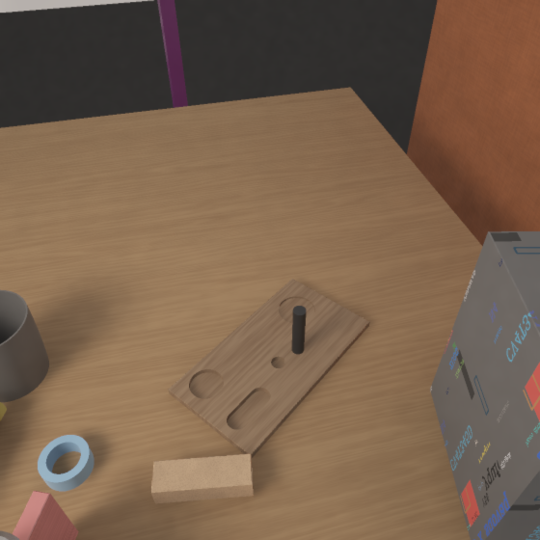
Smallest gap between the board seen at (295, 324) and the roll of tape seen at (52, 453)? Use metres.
0.09 metres
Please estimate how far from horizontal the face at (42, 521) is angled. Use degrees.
89°
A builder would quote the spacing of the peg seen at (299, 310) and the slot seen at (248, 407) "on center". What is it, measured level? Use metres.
0.09 metres
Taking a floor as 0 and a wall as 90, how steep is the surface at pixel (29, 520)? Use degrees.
1°
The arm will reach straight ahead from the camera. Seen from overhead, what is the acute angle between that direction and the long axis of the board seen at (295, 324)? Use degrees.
40°
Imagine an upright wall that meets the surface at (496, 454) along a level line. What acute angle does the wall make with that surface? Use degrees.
0°
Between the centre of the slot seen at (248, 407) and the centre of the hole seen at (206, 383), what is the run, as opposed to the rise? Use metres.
0.06 metres
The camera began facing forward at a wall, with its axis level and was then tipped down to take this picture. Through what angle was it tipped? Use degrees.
44°
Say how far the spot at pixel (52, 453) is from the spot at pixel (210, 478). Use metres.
0.16 metres
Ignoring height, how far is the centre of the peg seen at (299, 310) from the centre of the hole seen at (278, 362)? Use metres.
0.03 metres
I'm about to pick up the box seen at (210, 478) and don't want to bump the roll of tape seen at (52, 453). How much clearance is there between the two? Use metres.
0.06 metres
